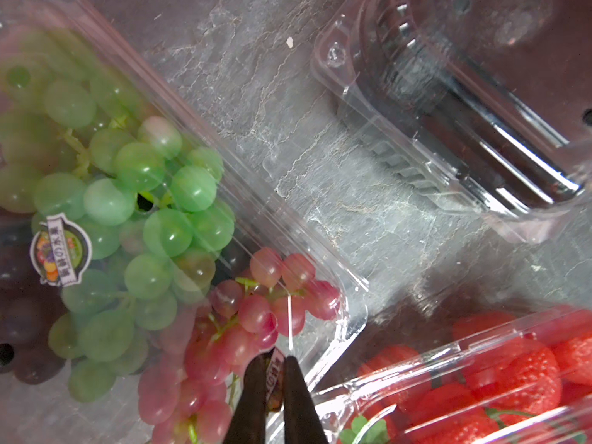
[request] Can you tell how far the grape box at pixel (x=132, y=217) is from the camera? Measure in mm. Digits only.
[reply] 103
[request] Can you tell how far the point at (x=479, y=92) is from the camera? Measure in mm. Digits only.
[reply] 119
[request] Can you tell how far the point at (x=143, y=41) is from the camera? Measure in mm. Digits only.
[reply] 182
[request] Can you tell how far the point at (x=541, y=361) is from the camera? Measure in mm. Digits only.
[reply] 139
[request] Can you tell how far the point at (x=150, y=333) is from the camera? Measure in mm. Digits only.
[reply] 117
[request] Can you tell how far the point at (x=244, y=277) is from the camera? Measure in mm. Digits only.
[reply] 142
